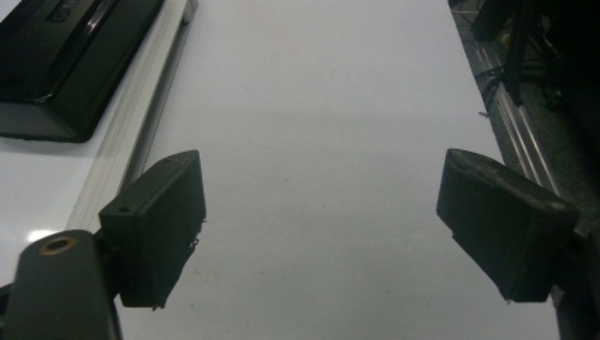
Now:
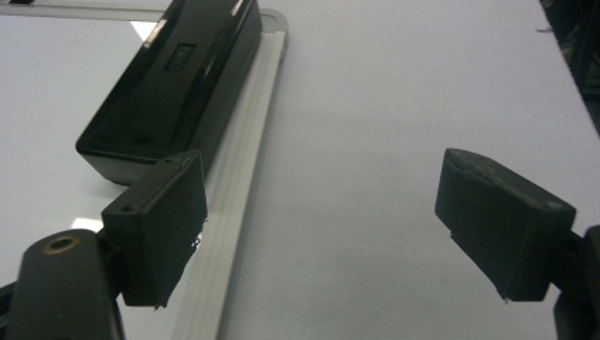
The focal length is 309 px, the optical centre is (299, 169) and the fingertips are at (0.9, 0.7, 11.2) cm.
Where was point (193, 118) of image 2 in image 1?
[70, 61]
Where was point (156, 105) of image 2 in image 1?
[32, 51]
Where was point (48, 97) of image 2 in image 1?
out of view
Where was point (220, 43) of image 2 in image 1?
out of view
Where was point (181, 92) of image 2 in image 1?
[61, 39]
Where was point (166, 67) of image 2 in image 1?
[48, 17]
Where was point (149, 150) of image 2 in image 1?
[20, 90]
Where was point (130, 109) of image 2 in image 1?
[3, 55]
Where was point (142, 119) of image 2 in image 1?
[15, 64]
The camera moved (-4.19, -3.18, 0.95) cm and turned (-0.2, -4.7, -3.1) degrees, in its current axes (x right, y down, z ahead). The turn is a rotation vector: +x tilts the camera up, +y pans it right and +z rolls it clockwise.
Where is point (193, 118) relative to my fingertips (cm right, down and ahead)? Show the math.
Same point in image 1: (70, 61)
Lens distortion: small
Without the rotation = (70, 61) rotated by (0.2, 4.7, 3.1) degrees = (113, 55)
Parallax in x = 113 - 193 = -80 px
Pixels from centre = 113 - 299 = -186 px
Depth = (focal length × move right - pixels from centre × move ahead) / parallax = (309 × (-4.19) - (-186) × 0.95) / (-80) = (-1294.71 - (-176.7)) / (-80) = -1118.01 / (-80) = 14.0 cm
Right of the camera = (x - centre x) × depth / focal length = (193 - 299) × 14.0 / 309 = -4.8 cm
Down from the camera = (y - centre y) × depth / focal length = (118 - 169) × 14.0 / 309 = -2.3 cm
Offset = (right, down, depth) - fingertips = (-4.8, -2.3, 14.0) - (0.9, 0.7, 11.2) = (-5.7, -3.0, 2.8) cm
Would closing now pinch that exact spot? no
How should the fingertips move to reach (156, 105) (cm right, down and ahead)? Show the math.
Same point in image 1: (32, 51)
Lens distortion: small
Without the rotation = (32, 51) rotated by (0.2, 4.7, 3.1) degrees = (79, 44)
Parallax in x = 79 - 156 = -77 px
Pixels from centre = 79 - 299 = -220 px
Depth = (focal length × move right - pixels from centre × move ahead) / parallax = (309 × (-4.19) - (-220) × 0.95) / (-77) = (-1294.71 - (-209)) / (-77) = -1085.71 / (-77) = 14.1 cm
Right of the camera = (x - centre x) × depth / focal length = (156 - 299) × 14.1 / 309 = -6.5 cm
Down from the camera = (y - centre y) × depth / focal length = (105 - 169) × 14.1 / 309 = -2.9 cm
Offset = (right, down, depth) - fingertips = (-6.5, -2.9, 14.1) - (0.9, 0.7, 11.2) = (-7.4, -3.6, 2.9) cm
Would closing now pinch that exact spot? no
